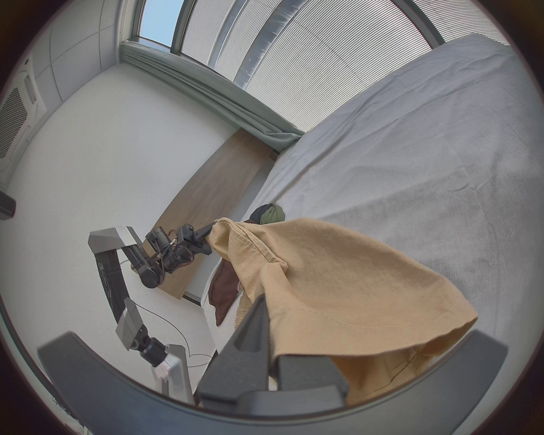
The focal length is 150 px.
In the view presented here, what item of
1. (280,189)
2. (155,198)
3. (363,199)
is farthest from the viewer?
(155,198)

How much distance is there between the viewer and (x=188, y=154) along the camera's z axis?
3.404ft

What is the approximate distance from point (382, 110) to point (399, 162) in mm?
323

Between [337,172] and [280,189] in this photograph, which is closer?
[337,172]

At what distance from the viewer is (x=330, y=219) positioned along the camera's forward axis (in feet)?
1.056

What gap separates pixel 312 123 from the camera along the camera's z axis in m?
1.081

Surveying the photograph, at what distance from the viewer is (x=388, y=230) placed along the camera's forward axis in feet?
0.625

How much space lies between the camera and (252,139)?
4.298 feet

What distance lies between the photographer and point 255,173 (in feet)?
4.091

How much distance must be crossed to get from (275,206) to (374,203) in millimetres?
407

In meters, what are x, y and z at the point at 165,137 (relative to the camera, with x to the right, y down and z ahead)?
(-0.884, -0.662, 0.954)

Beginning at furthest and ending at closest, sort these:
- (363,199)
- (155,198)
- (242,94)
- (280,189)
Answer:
(242,94), (155,198), (280,189), (363,199)

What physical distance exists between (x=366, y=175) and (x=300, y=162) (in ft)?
1.602

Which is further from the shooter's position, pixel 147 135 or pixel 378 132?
pixel 147 135

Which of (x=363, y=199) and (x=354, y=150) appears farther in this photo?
(x=354, y=150)

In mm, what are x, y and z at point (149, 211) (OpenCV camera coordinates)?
(-828, -39, 818)

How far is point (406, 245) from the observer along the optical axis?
0.510 ft

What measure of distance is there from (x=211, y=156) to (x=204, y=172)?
16.0 cm

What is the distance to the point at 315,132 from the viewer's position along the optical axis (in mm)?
874

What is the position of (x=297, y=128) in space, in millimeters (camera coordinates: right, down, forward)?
(227, -774, 1149)

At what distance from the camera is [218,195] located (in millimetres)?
1050

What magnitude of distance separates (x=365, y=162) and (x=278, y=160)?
987mm

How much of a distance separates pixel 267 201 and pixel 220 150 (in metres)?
0.726
